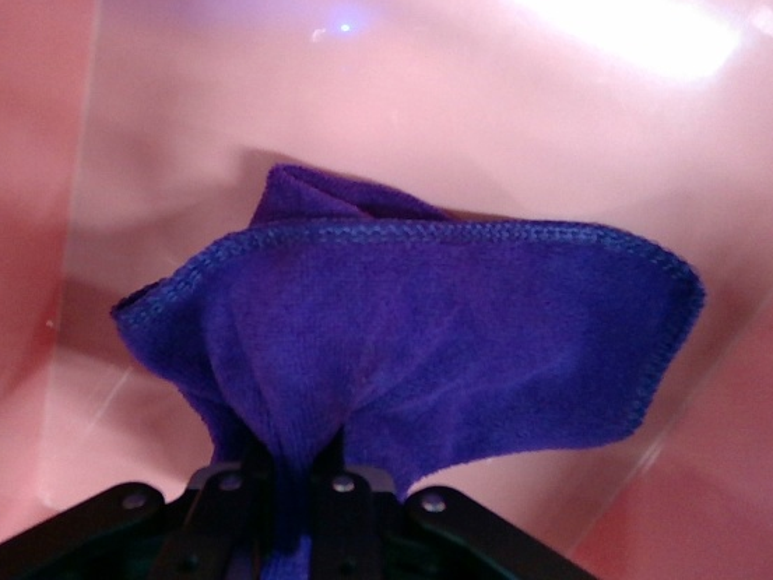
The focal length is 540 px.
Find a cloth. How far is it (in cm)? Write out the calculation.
Pixel: (448, 330)
Endpoints: (198, 413), (615, 229)
Apparent size = sqrt((615 - 198)**2 + (413 - 229)**2) = 456 px
Physical size ~ 13.5 cm
Distance = focal length * physical size / apparent size = 540 * 13.5 / 456 = 16.0 cm
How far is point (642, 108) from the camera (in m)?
0.149
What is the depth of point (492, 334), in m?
0.165
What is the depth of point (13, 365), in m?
0.167
